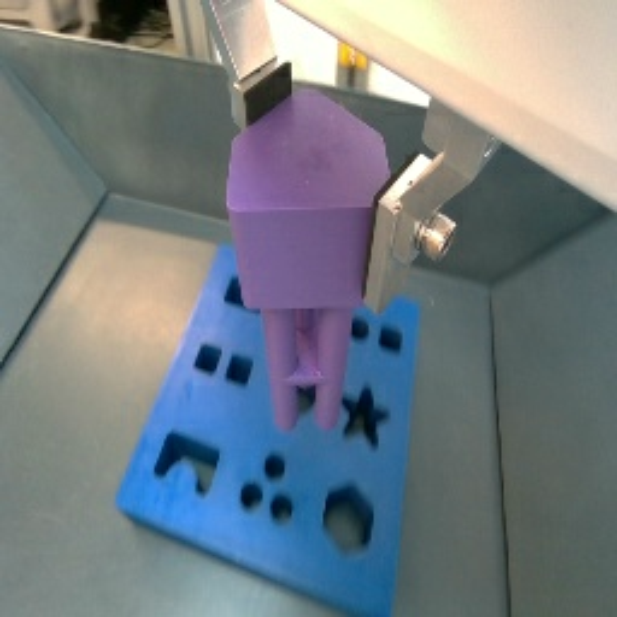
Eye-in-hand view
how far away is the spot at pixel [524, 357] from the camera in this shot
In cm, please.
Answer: 40 cm
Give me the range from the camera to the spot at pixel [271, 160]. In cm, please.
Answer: 12 cm
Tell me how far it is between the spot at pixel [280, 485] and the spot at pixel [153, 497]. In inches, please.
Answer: 4 in
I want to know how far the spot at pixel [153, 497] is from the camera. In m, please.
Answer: 0.31 m
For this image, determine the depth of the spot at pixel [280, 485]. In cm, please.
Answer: 31 cm
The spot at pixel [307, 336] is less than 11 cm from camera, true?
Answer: No
